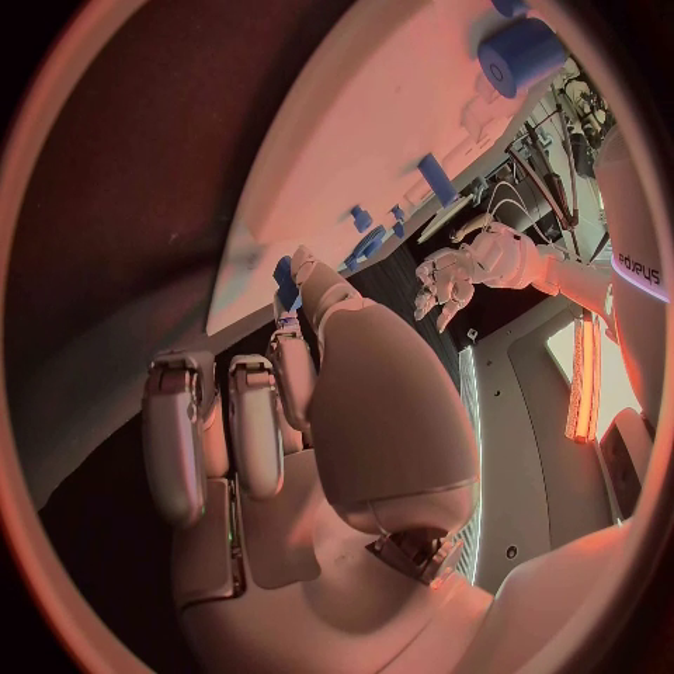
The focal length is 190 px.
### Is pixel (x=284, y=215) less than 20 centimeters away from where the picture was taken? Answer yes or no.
Yes

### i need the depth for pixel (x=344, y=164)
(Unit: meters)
0.074 meters

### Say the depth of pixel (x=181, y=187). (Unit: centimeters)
4.8 centimeters

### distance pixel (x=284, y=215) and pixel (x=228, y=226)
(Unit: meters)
0.032 meters

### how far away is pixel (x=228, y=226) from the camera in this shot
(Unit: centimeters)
8.3 centimeters

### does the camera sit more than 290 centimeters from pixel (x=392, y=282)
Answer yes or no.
No

